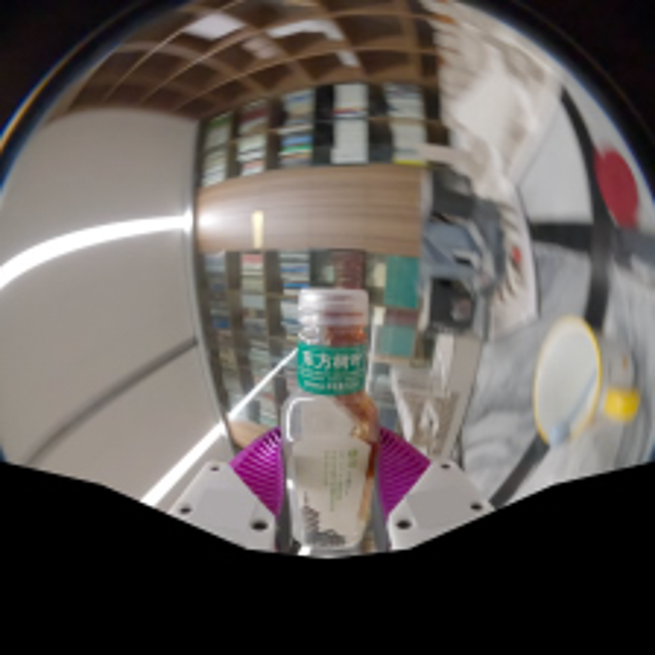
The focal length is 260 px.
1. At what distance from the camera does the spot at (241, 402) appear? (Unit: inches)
I'd say 125.5 in.
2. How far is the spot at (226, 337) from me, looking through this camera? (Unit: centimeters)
The depth is 286.7 cm.
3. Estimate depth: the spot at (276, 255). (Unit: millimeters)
Approximately 2311 mm.
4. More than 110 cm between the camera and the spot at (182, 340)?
yes
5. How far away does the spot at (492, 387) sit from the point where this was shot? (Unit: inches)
Roughly 18.9 in.
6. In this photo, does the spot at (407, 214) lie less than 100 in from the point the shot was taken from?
yes
